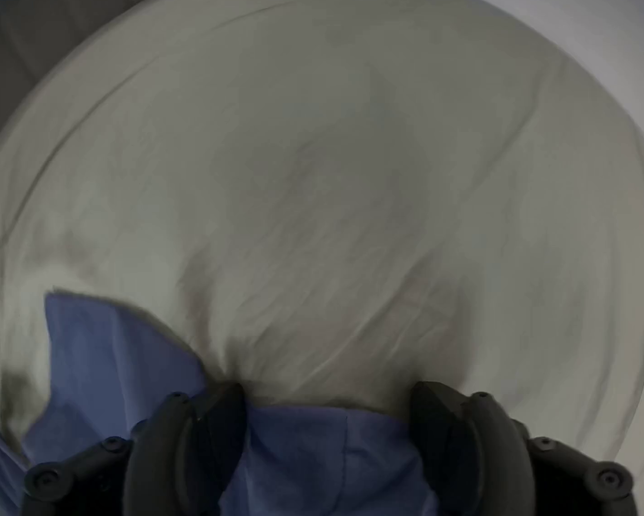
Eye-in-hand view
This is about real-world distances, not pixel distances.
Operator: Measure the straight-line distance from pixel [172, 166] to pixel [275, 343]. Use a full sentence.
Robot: In the real scene, pixel [172, 166] and pixel [275, 343] are separated by 9.3 cm, point to point.
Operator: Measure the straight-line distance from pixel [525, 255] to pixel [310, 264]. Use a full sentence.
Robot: In the real scene, pixel [525, 255] and pixel [310, 264] are separated by 9.2 cm, point to point.
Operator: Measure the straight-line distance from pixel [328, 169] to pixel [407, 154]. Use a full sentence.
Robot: In the real scene, pixel [328, 169] and pixel [407, 154] are separated by 3.5 cm, point to point.
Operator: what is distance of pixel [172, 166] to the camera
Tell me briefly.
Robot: Pixel [172, 166] sits 10.5 cm from the camera.
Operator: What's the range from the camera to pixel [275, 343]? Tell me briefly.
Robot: The camera sees pixel [275, 343] at a depth of 9.6 cm.
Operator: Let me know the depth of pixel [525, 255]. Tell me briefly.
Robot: Pixel [525, 255] is at a depth of 8.9 cm.
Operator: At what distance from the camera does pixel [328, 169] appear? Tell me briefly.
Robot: The camera is separated from pixel [328, 169] by 10.1 cm.
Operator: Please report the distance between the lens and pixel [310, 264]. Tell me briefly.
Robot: Pixel [310, 264] is at a depth of 9.5 cm.
